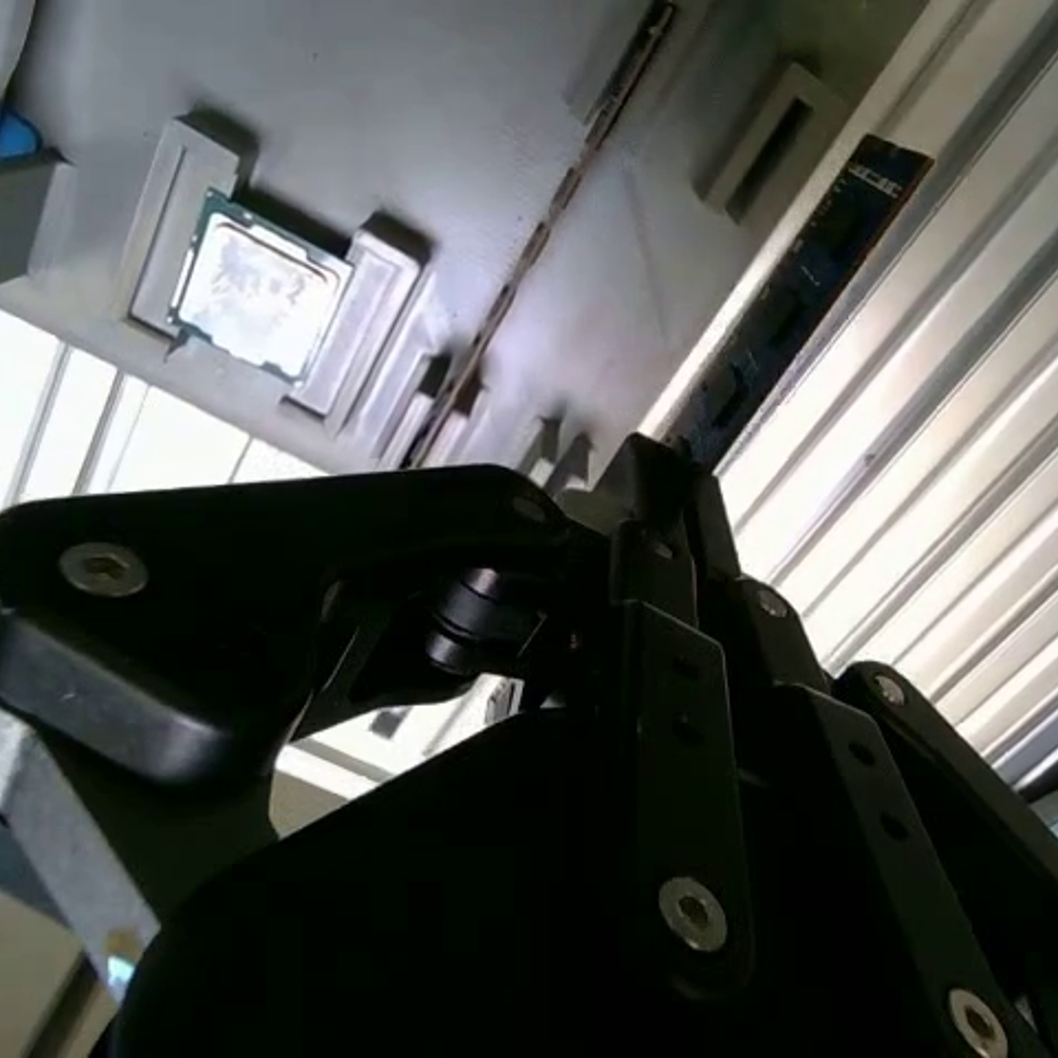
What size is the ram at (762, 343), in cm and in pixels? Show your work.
Actual size ≈ 5.9 cm
Edge pixels: (686, 453), (900, 148)
Size in the image = √((900 - 686)² + (453 - 148)²) = 373 px
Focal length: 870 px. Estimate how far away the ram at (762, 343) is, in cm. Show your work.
Depth = focal length × actual size / size in the image = 870 × 5.9 / 373 = 13.8 cm
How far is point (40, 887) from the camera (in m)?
0.08
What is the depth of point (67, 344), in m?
0.24
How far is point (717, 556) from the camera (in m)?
0.13
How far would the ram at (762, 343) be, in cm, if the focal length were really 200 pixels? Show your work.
Depth = focal length × actual size / size in the image = 200 × 5.9 / 373 = 3.2 cm
